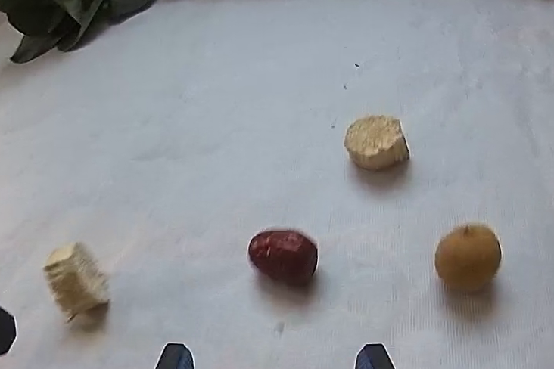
<question>Is the tan round fruit at (x=467, y=257)'s pixel column index in the image higher than the pale cut chunk's?</question>
<answer>Yes.</answer>
<question>If this photo were flipped left-to-right, on which side would the pale cut chunk appear, left or right?</question>
<answer>Right.</answer>
<question>If a person has spotted the red jujube, is looking leftward in the picture the right advice for finding the tan round fruit at (x=467, y=257)?</question>
<answer>No.</answer>
